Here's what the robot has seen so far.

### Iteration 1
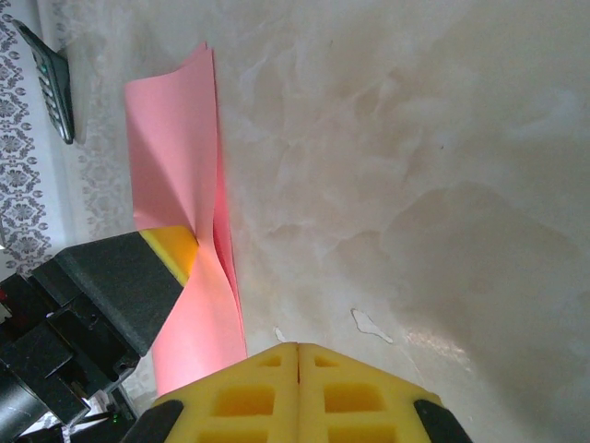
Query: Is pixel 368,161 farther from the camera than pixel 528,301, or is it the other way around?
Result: pixel 368,161
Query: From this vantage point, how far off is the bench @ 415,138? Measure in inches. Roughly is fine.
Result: approximately 4 inches

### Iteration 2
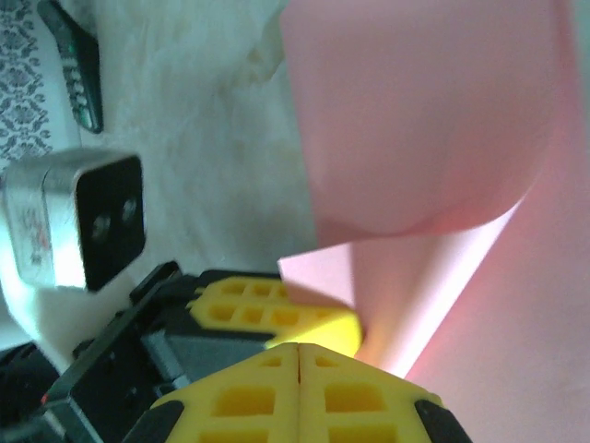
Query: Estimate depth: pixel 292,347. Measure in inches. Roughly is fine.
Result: approximately 3 inches
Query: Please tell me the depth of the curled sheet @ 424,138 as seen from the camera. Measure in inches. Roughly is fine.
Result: approximately 5 inches
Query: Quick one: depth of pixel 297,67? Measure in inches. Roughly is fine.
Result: approximately 6 inches
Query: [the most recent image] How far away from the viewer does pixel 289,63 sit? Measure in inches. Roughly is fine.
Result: approximately 6 inches
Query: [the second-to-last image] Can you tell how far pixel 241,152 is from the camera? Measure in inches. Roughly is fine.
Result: approximately 6 inches
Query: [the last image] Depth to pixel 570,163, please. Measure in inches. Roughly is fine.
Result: approximately 3 inches
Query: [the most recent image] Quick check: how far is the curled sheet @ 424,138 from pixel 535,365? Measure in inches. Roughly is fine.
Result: approximately 3 inches
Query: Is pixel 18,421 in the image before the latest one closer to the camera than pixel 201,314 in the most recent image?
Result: nope
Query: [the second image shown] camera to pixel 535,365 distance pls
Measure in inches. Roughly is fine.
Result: approximately 4 inches
